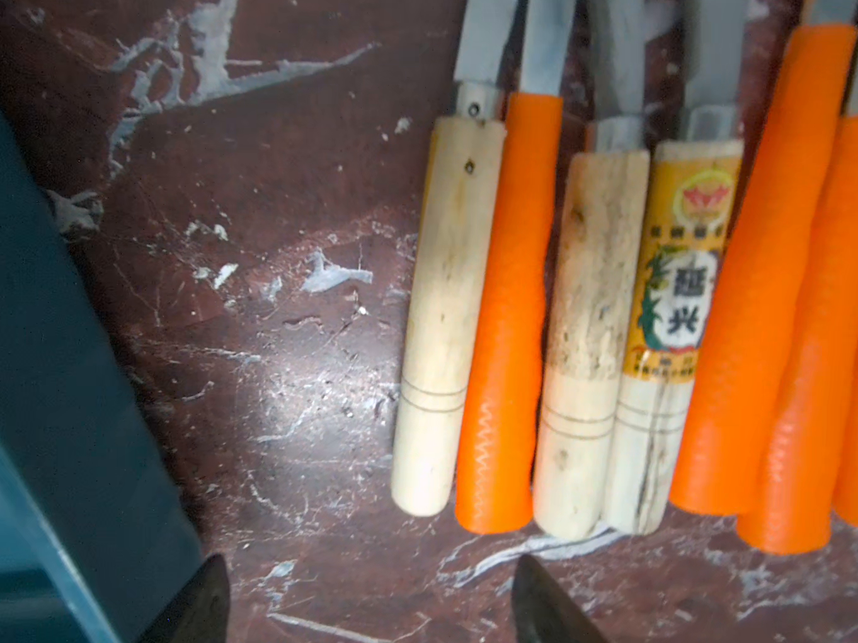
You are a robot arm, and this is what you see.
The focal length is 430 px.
The side of the image the plain wooden handle seen at (469,142) must move toward to reach the orange-handled sickle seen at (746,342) is the right.
the on-screen vertical direction for getting the plain wooden handle seen at (469,142) to the orange-handled sickle is down
The answer for where the orange handle seen at (494,507) is vertically in the image relative to the orange-handled sickle is down.
With the orange handle seen at (494,507) as the reference, the orange-handled sickle lies to the right in the picture.
